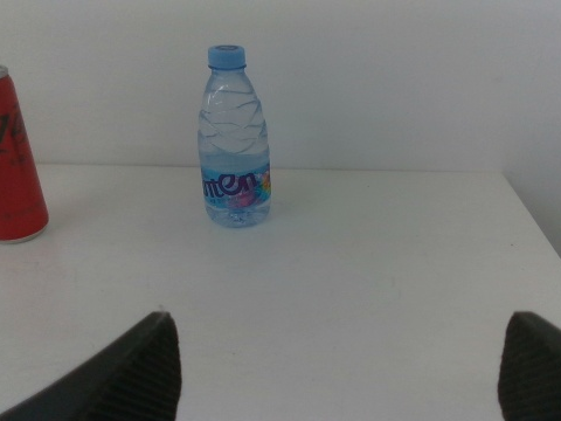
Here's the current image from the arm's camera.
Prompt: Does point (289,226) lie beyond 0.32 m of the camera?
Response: yes

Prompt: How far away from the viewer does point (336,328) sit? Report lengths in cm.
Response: 38.8 cm

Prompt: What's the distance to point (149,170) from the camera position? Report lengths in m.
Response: 0.657 m

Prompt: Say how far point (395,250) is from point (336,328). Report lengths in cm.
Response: 12.7 cm

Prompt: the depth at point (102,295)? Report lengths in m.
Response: 0.429 m

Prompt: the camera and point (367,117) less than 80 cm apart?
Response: yes

